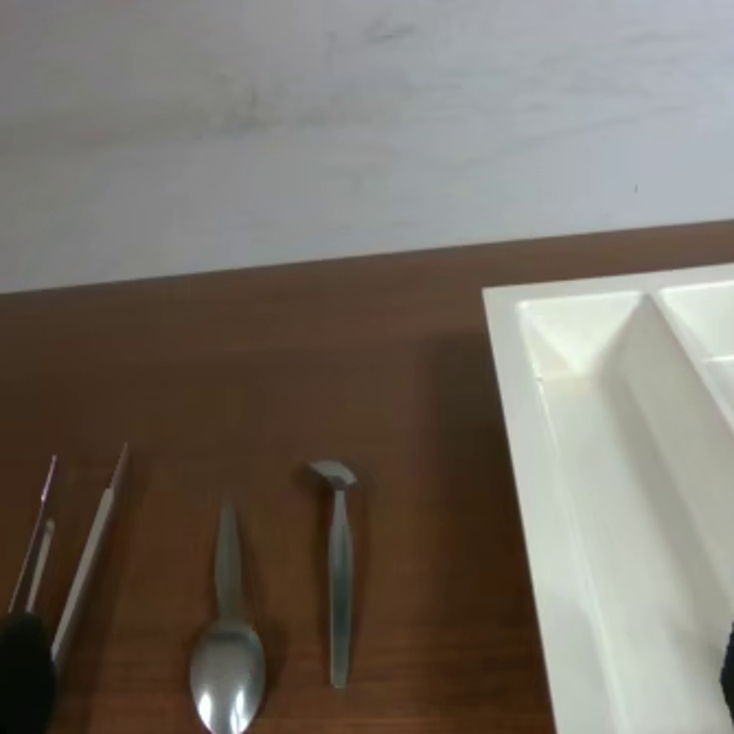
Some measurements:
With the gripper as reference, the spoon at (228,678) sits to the left.
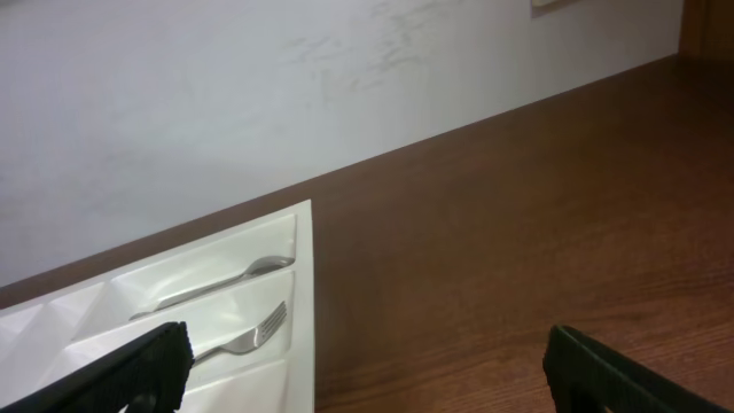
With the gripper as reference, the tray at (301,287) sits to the left.
